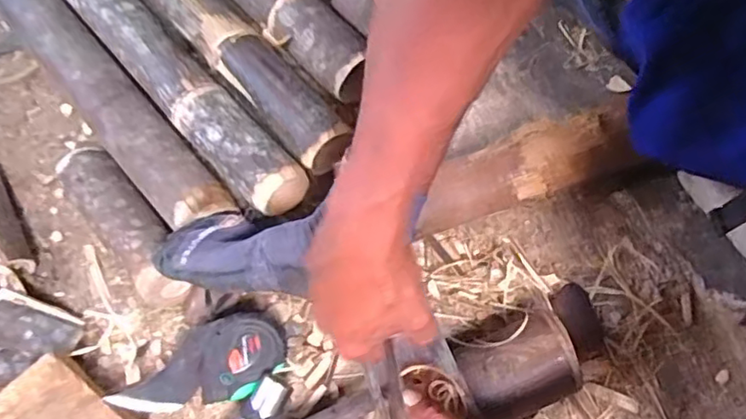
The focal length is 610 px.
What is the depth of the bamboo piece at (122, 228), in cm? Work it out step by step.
Edge pixels: (74, 148), (185, 305)
Physical span ≈ 19.7 cm
Span in pixels = √((185 - 74)² + (305 - 148)²) = 192 px
Distance = focal length × physical span / span in pixels = 610 × 19.7 / 192 = 62.6 cm
